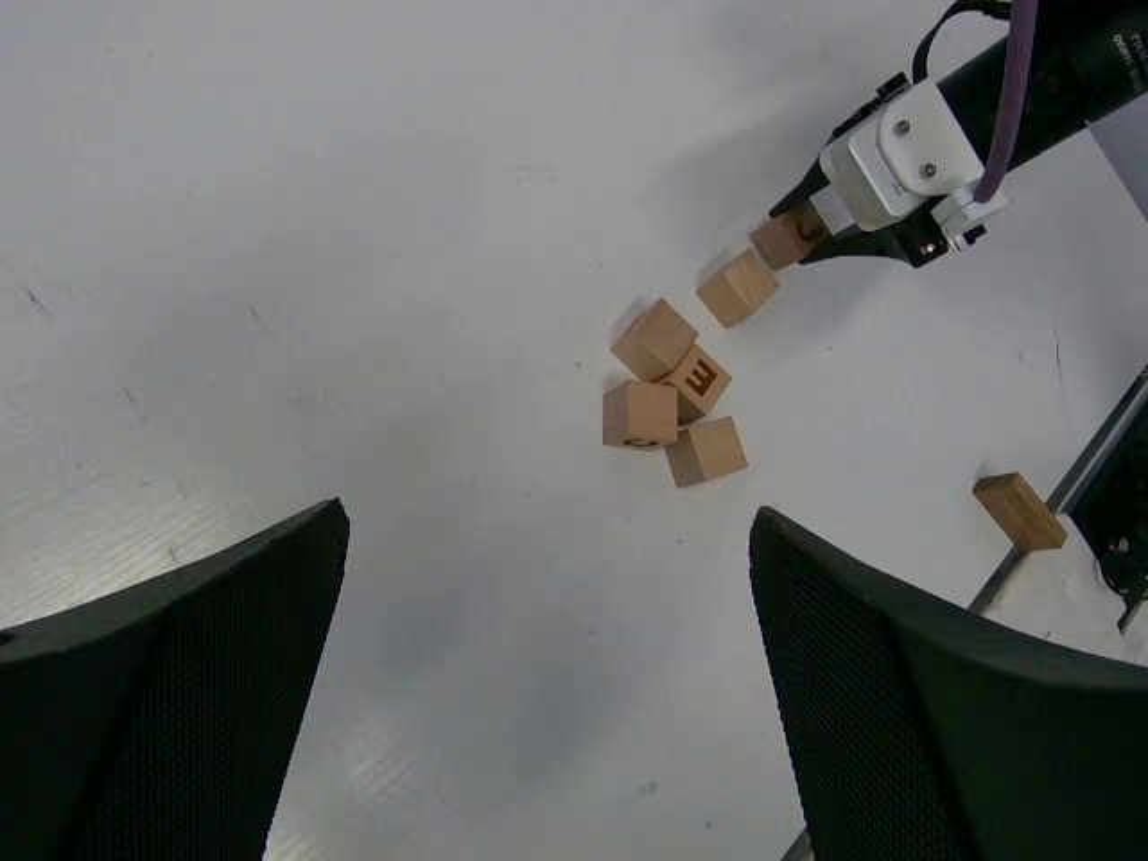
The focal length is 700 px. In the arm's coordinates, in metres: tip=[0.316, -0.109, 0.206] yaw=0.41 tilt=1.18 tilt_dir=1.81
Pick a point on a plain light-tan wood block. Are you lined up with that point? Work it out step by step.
Plain light-tan wood block: pixel (652, 348)
Spot straight below the gripper: (404, 574)
Gap right in the image ~ 0.118 m
Gap up in the image ~ 0.120 m
Image right, in the arm's axes = (cos(yaw), sin(yaw)) = (cos(0.41), sin(0.41)) = (0.917, 0.399)
Image up, in the arm's axes = (-sin(yaw), cos(yaw)) = (-0.399, 0.917)
Move = gap right * image right + gap up * image up = 0.118 * (0.917, 0.399) + 0.120 * (-0.399, 0.917) = (0.060, 0.157) m
New position = tip + move = (0.316, -0.109) + (0.060, 0.157) = (0.376, 0.048) m
Distance to move = sqrt(0.060**2 + 0.157**2) = 0.168 m
Lined up (within 0.02 m)? 0.168 >= 0.02, so no
